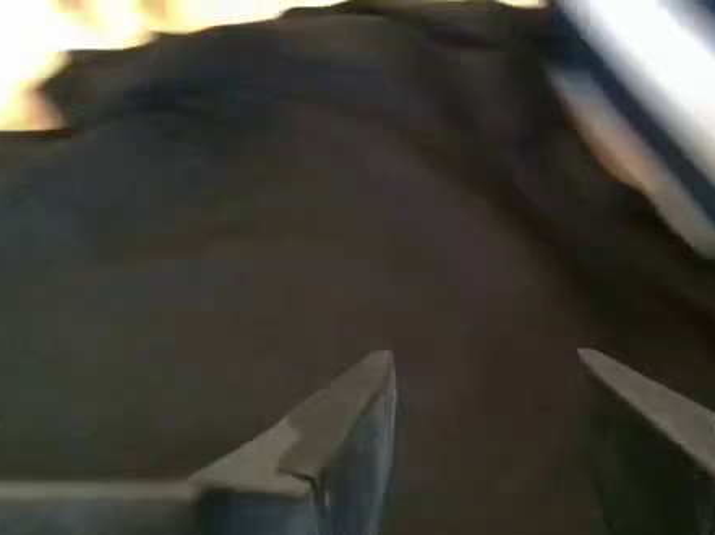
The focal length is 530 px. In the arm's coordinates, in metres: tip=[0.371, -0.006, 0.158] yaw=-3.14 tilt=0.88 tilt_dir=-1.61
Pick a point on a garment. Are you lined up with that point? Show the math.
Garment: pixel (321, 193)
Going straight down, the gripper lands at: (433, 502)
Offset right in the image: about -0.070 m
Offset up in the image: about 0.175 m
Image right, in the arm's axes = (cos(yaw), sin(yaw)) = (cos(-3.14), sin(-3.14)) = (-1.000, -0.002)
Image up, in the arm's axes = (-sin(yaw), cos(yaw)) = (0.002, -1.000)
Move = offset right * image right + offset up * image up = -0.070 * (-1.000, -0.002) + 0.175 * (0.002, -1.000) = (0.070, -0.175) m
New position = tip + move = (0.371, -0.006) + (0.070, -0.175) = (0.441, -0.181) m
Distance to move = sqrt(0.070^2 + (-0.175)^2) = 0.188 m
Lined up (within 0.02 m)? 0.188 >= 0.02, so no
